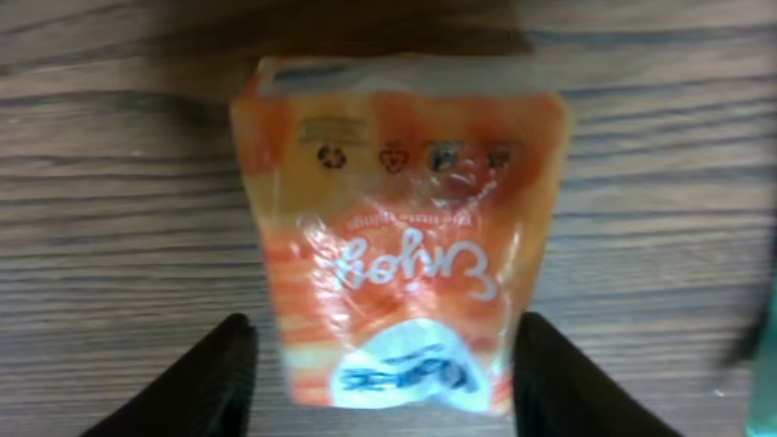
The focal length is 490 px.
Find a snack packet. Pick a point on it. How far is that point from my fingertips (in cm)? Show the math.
Where the fingertips would meet: at (374, 341), depth ≈ 9.5 cm
Snack packet: at (401, 181), depth ≈ 7.5 cm
Ahead = object depth - fingertip depth = 7.5 - 9.5 = -2.0 cm
Right of the fingertips ≈ 0.4 cm
Down from the fingertips ≈ -3.2 cm
Total distance = √(ahead² + right² + down²) = √((-2.0)² + 0.4² + (-3.2)²) = 3.8 cm
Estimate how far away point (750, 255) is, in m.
0.113
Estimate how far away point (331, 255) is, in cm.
8.0
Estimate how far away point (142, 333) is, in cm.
13.5
